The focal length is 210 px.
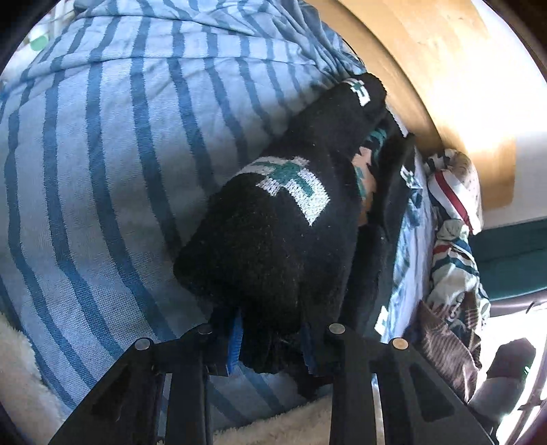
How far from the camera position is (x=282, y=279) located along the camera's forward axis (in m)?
0.105

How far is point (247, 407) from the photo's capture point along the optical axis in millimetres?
155

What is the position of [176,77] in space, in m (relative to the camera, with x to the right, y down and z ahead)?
(-0.094, -0.149, 0.148)

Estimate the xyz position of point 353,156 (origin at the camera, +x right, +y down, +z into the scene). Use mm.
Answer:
(114, -105, 268)

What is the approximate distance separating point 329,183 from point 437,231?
74.1 cm

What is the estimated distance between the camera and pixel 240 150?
186mm

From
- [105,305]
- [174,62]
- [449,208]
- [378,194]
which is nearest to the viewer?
[105,305]

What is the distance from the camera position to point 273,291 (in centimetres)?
10.1

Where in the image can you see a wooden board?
(427, 68)

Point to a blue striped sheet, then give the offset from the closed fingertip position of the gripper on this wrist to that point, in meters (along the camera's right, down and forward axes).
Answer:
(102, 154), offset (-0.129, -0.093, -0.018)

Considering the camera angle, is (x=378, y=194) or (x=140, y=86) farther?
(x=378, y=194)

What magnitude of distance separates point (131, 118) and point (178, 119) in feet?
0.145

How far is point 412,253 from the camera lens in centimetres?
43.8

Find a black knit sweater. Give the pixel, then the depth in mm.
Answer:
[273, 240], 113 mm

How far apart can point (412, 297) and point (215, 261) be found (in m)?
0.525

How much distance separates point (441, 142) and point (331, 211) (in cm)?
74.0

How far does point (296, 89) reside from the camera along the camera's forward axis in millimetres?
246

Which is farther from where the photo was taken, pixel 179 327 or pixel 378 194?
pixel 378 194

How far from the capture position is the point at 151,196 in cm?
13.7

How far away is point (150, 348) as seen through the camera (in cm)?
6.0
